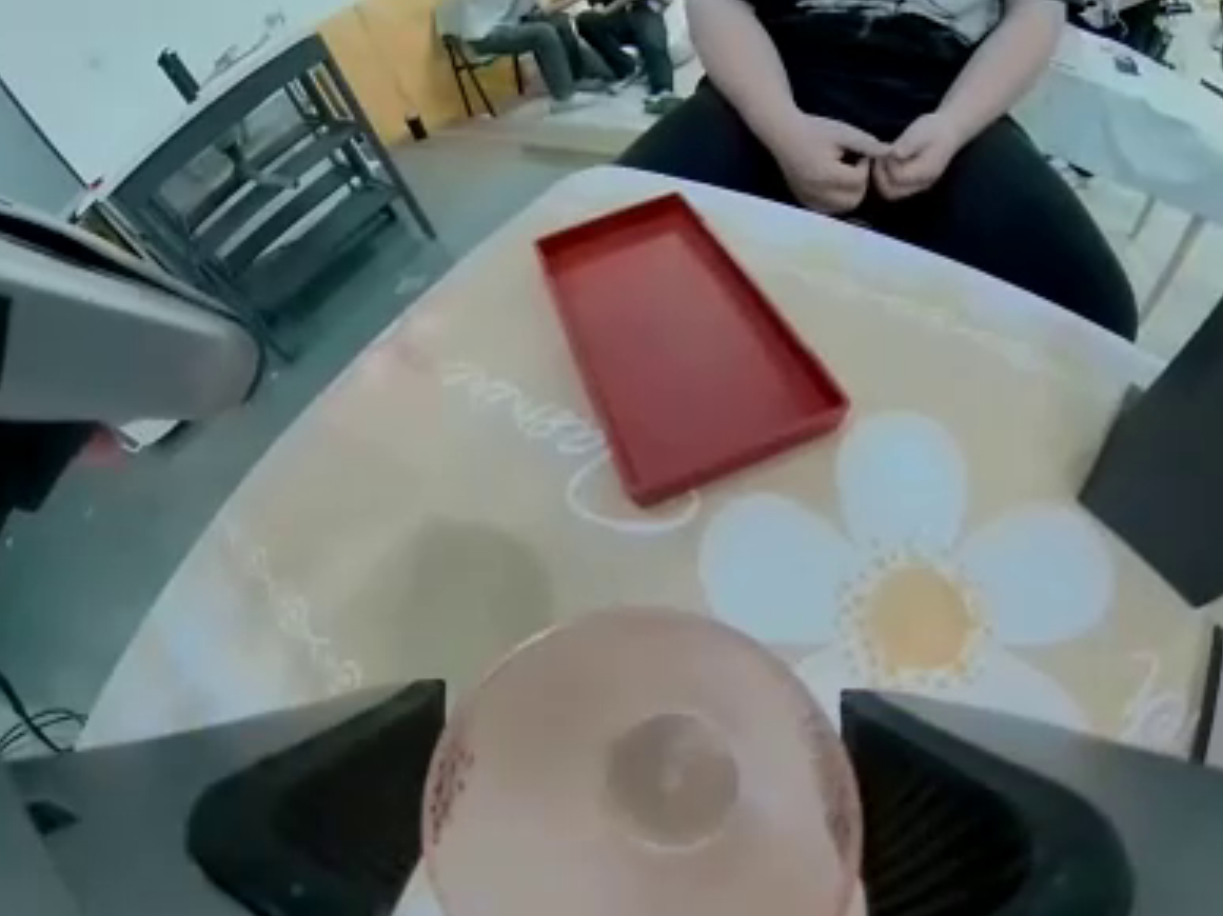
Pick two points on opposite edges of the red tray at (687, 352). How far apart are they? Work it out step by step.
Physical size ~ 10.6 cm
Edges: (579, 381), (766, 303)
Size in pixels = sqrt((766 - 579)**2 + (381 - 303)**2) = 203 px
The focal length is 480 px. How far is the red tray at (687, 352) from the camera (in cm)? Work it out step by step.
Distance = focal length * physical size / size in pixels = 480 * 10.6 / 203 = 25.1 cm
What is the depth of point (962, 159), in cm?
43.1
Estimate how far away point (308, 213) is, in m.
1.491
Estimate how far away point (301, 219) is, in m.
1.477
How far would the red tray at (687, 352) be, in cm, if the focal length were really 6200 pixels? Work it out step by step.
Distance = focal length * physical size / size in pixels = 6200 * 10.6 / 203 = 323.7 cm
